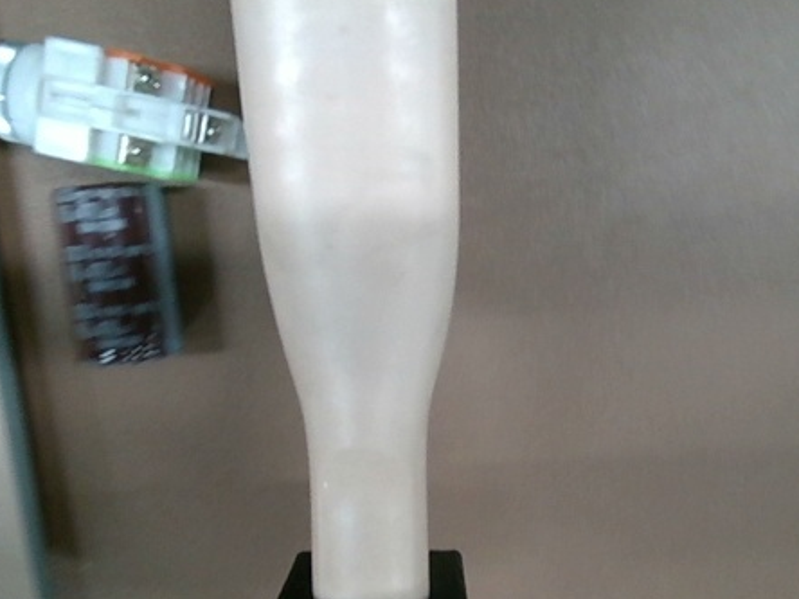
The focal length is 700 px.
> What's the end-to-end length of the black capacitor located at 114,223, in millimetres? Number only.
52
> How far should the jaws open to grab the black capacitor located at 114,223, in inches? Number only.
1.1
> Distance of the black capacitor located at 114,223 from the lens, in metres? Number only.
0.198
